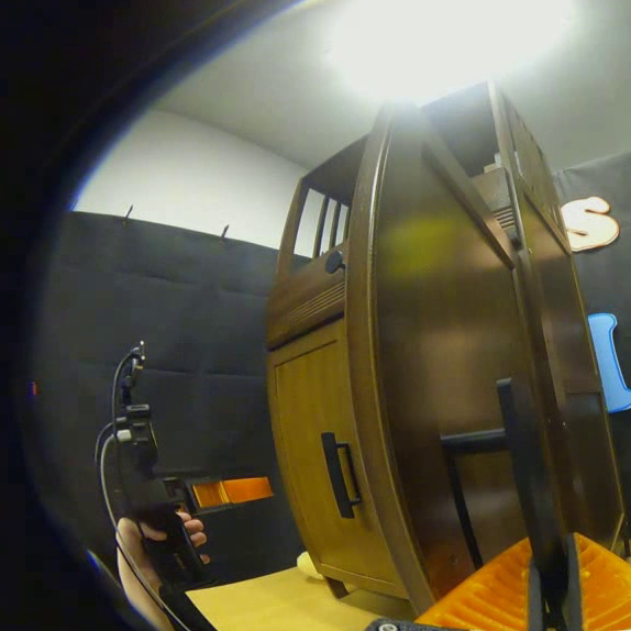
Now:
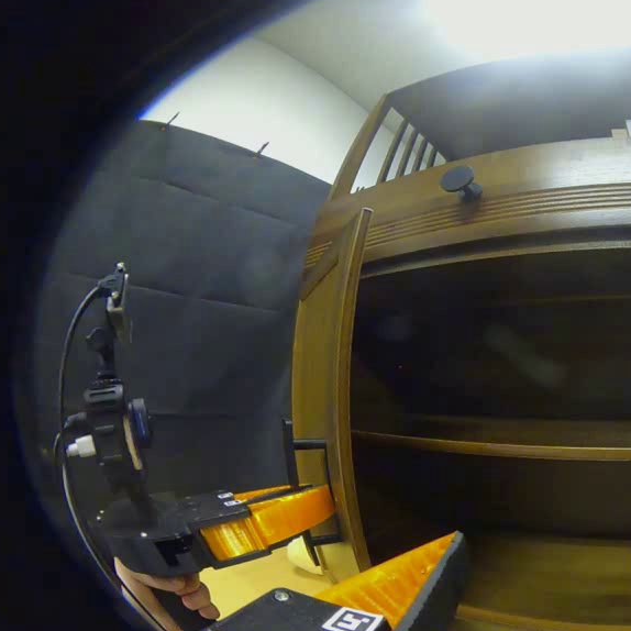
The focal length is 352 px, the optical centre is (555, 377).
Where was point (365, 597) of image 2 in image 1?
on the gripper
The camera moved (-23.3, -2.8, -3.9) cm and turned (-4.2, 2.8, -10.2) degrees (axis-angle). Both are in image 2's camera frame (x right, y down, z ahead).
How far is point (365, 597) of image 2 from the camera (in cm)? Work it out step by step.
In image 1: it moves with the camera, so can't triangulate
Estimated depth ≈ 8.1 cm
